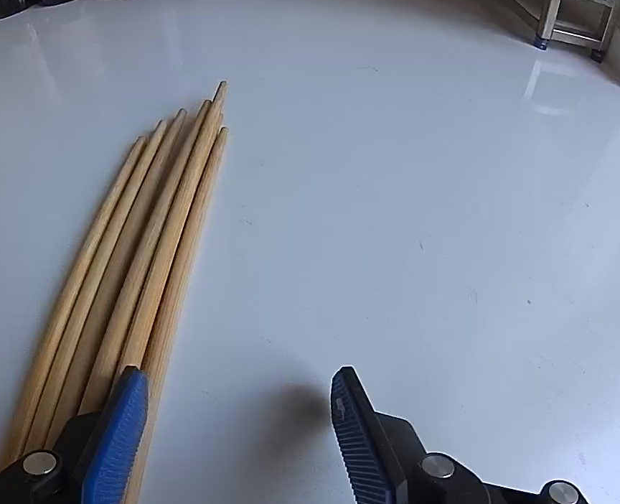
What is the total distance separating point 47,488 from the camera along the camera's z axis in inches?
2.41

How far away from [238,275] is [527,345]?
0.354ft

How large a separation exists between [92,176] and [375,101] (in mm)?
149

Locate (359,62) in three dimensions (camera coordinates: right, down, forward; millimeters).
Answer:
(34, -116, 254)

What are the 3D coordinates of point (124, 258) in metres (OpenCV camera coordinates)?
(-0.067, 0.002, 0.151)

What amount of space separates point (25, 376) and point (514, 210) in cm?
20.8

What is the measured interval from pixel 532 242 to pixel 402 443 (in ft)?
0.403

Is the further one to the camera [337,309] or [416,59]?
[416,59]

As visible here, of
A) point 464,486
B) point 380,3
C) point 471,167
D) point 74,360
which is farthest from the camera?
point 380,3

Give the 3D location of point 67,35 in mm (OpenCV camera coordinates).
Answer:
(-192, -185, 293)

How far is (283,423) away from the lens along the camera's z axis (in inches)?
4.85

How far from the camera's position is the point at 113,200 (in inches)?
6.62

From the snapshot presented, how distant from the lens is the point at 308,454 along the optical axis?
0.386ft

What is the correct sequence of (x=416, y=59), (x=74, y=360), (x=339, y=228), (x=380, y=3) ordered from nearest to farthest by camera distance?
(x=74, y=360)
(x=339, y=228)
(x=416, y=59)
(x=380, y=3)

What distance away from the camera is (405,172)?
0.193 metres

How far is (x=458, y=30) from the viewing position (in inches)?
11.93

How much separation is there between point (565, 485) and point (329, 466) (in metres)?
0.068

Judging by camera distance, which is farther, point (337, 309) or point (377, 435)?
point (337, 309)

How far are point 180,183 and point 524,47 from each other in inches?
11.75

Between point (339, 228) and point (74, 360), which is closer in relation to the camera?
point (74, 360)

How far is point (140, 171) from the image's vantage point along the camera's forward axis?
17.8cm

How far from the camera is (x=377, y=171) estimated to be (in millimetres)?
192

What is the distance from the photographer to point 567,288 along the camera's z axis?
0.522ft
